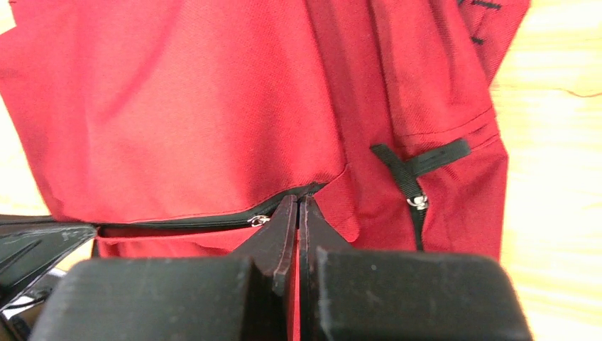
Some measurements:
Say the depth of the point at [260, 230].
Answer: 10.1 cm.
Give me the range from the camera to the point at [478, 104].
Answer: 18.4 cm.
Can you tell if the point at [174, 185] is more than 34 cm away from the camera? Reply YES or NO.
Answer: NO.
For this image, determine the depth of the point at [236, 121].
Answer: 16.0 cm.
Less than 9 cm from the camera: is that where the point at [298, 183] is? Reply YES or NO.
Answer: NO.
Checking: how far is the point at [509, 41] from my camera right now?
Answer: 18.5 cm.
